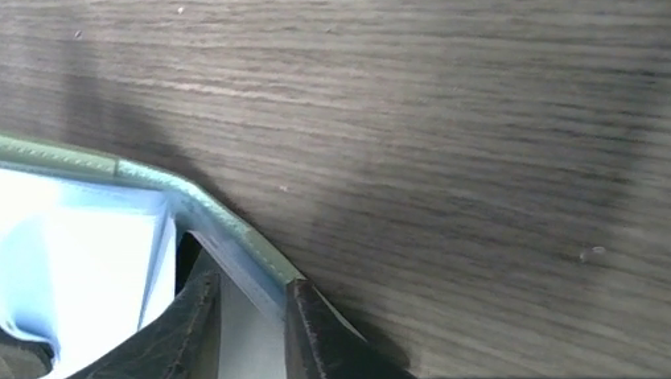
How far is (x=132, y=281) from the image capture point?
0.157m

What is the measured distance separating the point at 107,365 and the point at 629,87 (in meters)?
0.097

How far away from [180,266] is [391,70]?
0.089 m

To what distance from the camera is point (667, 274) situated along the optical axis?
110 millimetres

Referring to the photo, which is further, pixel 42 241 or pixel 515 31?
pixel 42 241

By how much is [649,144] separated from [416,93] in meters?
0.043

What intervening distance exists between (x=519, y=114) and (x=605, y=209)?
0.077ft

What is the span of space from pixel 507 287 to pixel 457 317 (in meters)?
0.015

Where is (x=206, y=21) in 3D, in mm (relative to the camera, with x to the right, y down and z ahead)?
(-34, -43, 147)

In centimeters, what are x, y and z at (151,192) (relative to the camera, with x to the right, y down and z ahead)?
(-5.1, 0.1, 15.2)

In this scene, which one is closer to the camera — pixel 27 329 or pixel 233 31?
pixel 233 31

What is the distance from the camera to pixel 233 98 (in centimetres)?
15.1

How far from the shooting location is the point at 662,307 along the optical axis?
0.112m

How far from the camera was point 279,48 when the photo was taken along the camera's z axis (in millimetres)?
138

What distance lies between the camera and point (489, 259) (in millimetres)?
127

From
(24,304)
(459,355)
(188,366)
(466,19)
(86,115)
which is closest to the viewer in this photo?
(188,366)

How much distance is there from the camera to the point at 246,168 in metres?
0.156

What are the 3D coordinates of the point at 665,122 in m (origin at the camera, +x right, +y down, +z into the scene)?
(0.054, -0.011, 0.103)

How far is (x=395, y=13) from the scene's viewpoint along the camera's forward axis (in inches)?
4.78

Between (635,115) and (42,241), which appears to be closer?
(635,115)

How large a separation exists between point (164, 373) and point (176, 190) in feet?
0.302

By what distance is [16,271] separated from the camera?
0.157 m

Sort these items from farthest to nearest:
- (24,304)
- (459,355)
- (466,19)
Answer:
(24,304)
(459,355)
(466,19)
